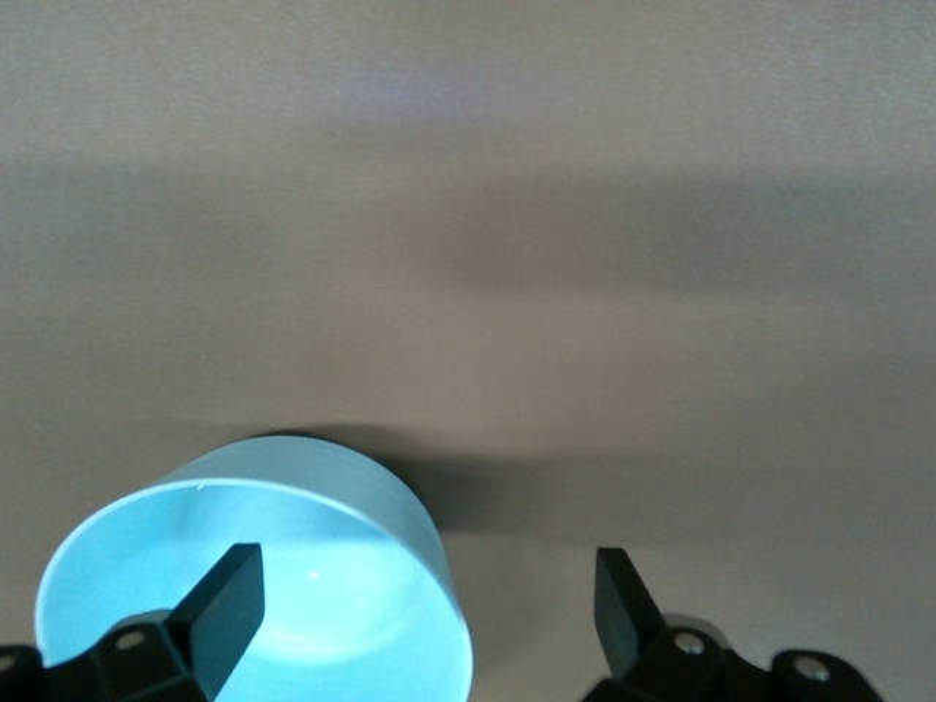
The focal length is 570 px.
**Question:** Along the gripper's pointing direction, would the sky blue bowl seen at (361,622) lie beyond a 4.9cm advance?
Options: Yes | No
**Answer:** No

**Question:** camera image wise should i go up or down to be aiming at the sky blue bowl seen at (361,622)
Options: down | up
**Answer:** down

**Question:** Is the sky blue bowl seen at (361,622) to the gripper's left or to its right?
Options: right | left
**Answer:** left

